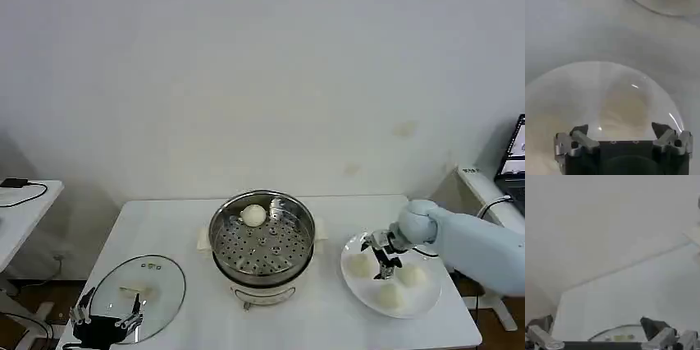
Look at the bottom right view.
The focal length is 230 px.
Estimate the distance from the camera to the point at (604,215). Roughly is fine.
I'd say 728 millimeters.
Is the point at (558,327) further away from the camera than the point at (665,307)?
yes
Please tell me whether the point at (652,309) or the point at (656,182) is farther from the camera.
My answer is the point at (656,182).
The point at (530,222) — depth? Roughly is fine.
About 728 millimeters.
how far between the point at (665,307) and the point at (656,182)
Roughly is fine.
Roughly 367 millimeters in a straight line.
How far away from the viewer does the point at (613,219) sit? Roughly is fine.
It's roughly 734 millimeters from the lens.
